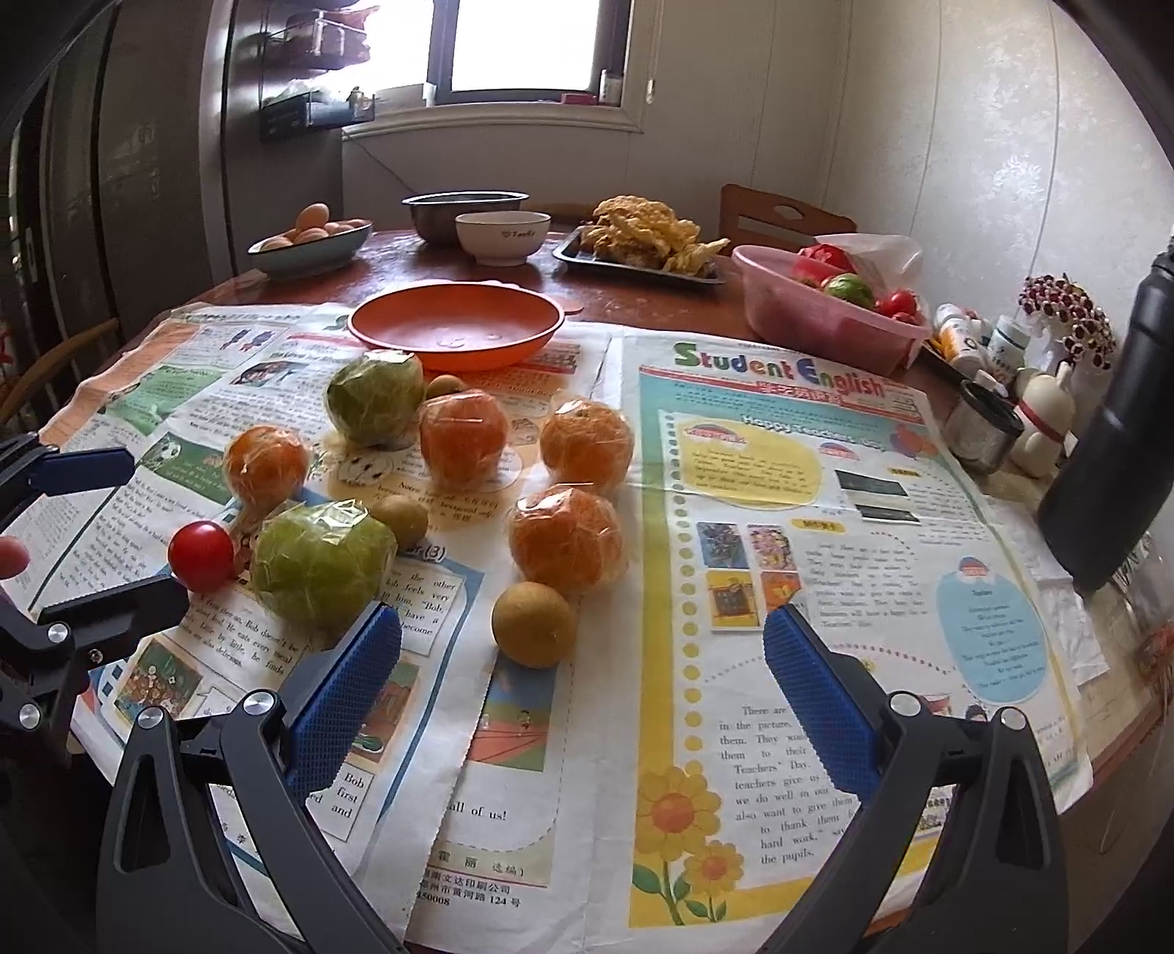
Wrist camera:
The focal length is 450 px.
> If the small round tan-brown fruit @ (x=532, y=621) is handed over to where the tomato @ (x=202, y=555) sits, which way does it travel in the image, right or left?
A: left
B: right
A
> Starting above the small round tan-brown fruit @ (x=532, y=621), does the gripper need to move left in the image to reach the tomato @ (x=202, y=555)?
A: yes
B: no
A
